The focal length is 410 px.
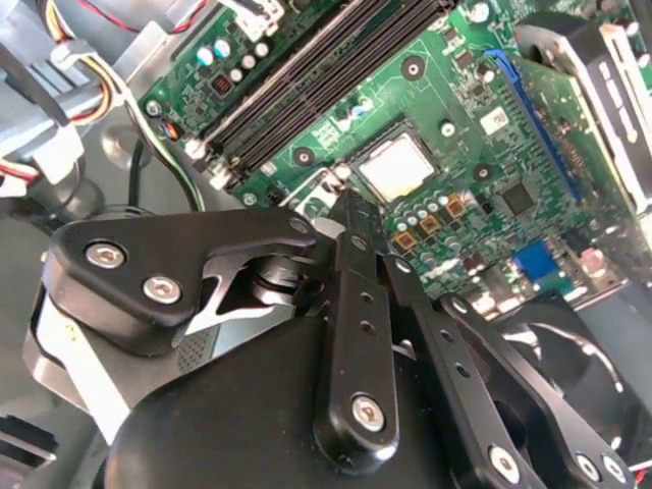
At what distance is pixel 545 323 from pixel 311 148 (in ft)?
0.53

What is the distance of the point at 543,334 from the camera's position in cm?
21.7

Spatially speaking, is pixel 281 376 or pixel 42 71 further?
pixel 42 71

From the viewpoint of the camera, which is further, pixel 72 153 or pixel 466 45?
pixel 466 45

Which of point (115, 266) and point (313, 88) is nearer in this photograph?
point (115, 266)

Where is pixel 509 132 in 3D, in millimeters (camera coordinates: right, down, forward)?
(104, -61, 225)

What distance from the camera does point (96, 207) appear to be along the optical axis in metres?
0.26

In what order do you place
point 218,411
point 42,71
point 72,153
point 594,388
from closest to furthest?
point 218,411 < point 72,153 < point 594,388 < point 42,71

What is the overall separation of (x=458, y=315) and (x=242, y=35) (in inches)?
6.52

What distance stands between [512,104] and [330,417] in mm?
210

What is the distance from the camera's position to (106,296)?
6.8 centimetres

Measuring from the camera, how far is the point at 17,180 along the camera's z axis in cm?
18.0

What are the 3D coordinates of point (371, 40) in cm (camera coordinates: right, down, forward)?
(2.3, -9.7, 19.4)

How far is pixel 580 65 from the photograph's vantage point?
0.14m

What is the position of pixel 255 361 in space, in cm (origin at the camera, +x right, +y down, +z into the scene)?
(-1.3, 2.2, 7.3)

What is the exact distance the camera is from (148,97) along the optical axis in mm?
214

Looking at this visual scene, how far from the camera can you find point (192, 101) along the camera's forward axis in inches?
8.50

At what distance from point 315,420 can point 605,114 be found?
0.15 meters

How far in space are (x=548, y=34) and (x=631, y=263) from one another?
15.0 cm

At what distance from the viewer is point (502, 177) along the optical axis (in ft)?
0.79

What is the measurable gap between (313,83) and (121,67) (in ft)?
0.33

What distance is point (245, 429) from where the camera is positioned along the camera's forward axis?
6.1 cm

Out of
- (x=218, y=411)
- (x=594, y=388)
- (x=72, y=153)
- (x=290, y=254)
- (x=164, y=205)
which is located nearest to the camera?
(x=218, y=411)
